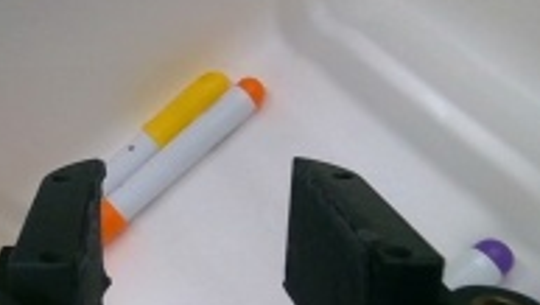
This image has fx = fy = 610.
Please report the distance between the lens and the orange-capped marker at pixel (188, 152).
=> 27.7 cm
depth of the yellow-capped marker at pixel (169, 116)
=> 28.0 cm
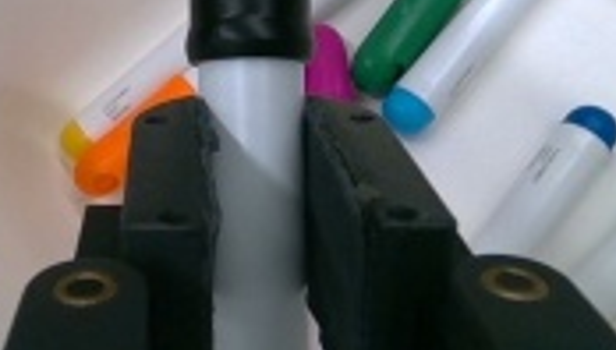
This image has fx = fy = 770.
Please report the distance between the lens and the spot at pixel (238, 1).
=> 9.6 cm
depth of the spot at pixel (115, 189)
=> 23.7 cm
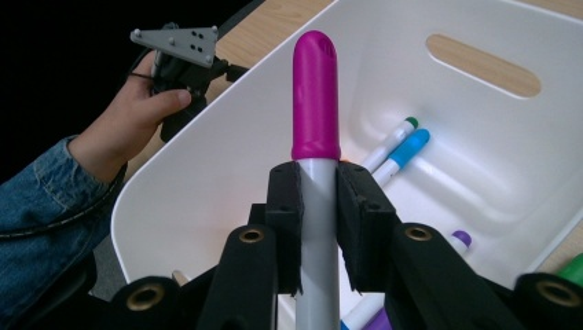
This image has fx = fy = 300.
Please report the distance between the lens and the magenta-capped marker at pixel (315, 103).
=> 9.4 cm
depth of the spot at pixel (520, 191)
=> 24.3 cm
